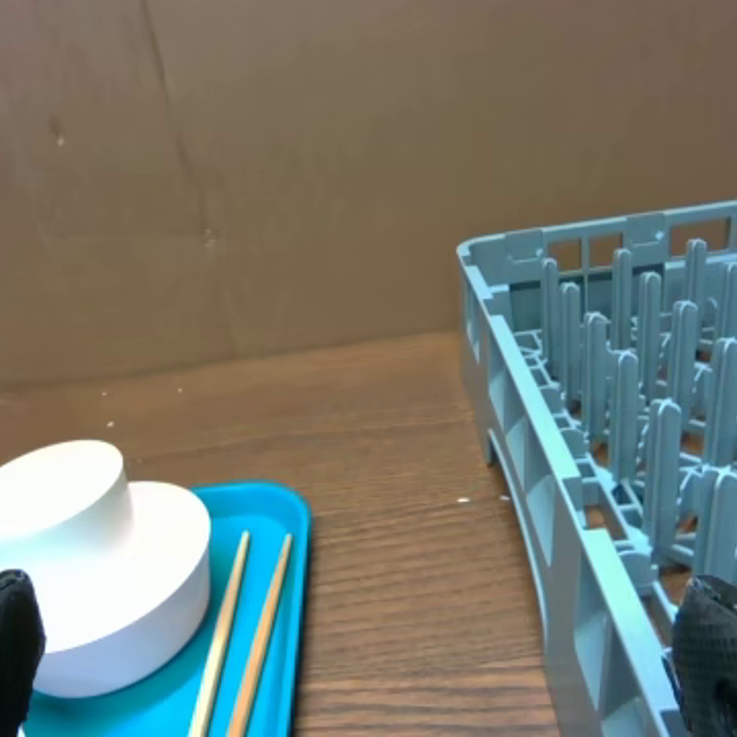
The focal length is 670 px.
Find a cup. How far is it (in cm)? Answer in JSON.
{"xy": [44, 502], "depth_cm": 30.2}
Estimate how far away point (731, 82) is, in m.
0.53
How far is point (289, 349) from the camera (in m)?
0.64
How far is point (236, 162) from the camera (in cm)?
56.4
